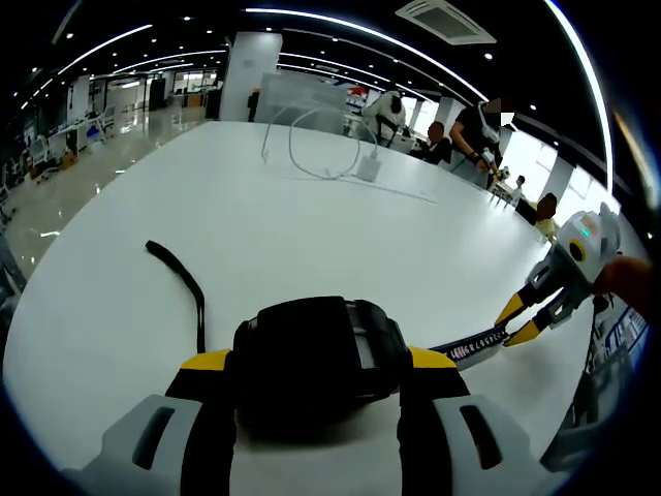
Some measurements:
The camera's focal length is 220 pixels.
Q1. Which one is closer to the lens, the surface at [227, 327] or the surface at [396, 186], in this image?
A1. the surface at [227, 327]

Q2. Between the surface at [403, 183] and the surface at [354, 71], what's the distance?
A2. about 6648 mm

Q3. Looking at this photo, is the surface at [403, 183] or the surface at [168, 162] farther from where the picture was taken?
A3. the surface at [403, 183]

